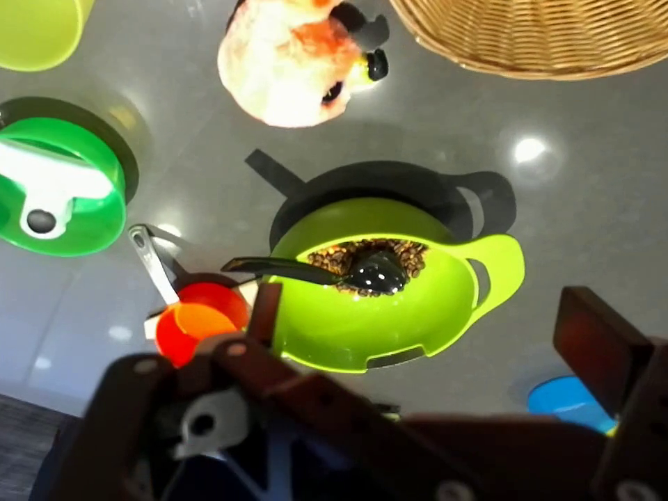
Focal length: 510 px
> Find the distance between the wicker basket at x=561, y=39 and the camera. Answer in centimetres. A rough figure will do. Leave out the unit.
33
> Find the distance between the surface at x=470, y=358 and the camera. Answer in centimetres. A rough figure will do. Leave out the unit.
65
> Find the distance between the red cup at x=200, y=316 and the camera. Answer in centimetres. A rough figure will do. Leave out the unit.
55
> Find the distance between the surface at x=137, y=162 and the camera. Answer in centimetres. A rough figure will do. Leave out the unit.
42
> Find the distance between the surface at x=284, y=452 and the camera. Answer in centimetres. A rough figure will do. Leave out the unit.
10
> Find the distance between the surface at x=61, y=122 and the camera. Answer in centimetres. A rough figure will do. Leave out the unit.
38
